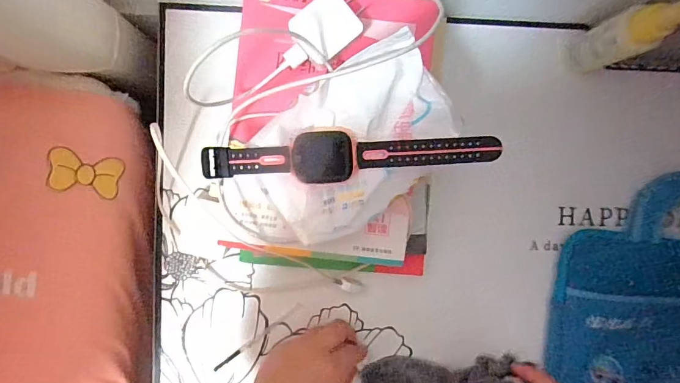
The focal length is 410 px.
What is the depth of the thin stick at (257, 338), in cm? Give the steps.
Edges: (213, 371), (301, 304)
Physical span ~ 11.7 cm
Span in pixels = sqrt((301 - 213)**2 + (371 - 304)**2) = 111 px
Depth = focal length * physical span / span in pixels = 410 * 11.7 / 111 = 43.2 cm
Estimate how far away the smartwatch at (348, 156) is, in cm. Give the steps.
Edges: (201, 166), (502, 145)
Physical span ~ 23.2 cm
Span in pixels = sqrt((502 - 201)**2 + (166 - 145)**2) = 302 px
Depth = focal length * physical span / span in pixels = 410 * 23.2 / 302 = 31.5 cm
